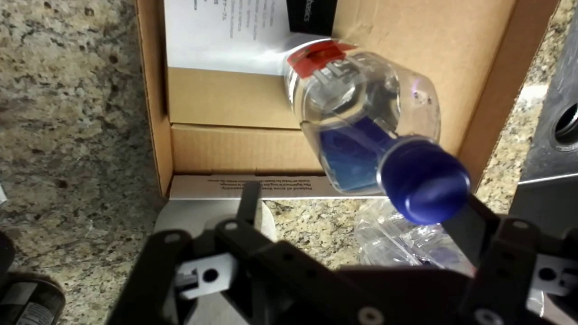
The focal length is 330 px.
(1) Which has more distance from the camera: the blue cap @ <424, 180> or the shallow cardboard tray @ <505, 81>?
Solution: the shallow cardboard tray
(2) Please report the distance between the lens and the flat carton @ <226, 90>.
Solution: 27 cm
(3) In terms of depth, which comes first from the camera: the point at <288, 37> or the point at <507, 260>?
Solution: the point at <507, 260>
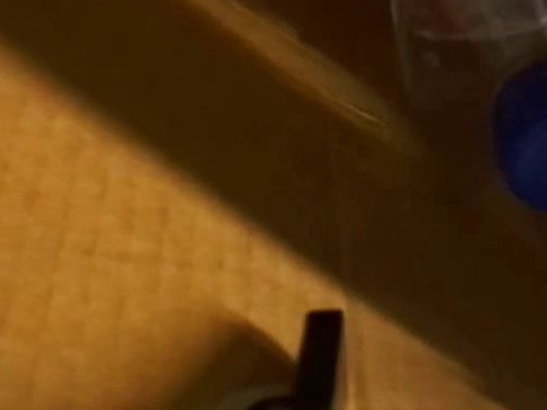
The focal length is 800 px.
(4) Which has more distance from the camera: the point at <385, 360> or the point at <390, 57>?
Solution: the point at <390, 57>
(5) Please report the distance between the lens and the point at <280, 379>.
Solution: 14 cm
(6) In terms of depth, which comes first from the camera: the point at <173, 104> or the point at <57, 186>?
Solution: the point at <57, 186>
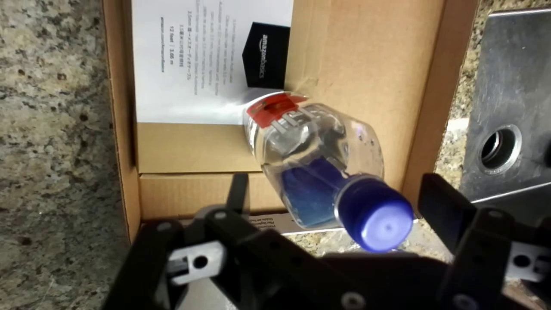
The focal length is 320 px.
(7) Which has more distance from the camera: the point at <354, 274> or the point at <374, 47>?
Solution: the point at <374, 47>
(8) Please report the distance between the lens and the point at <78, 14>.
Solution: 25 cm
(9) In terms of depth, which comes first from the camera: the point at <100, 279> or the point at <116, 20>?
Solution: the point at <116, 20>
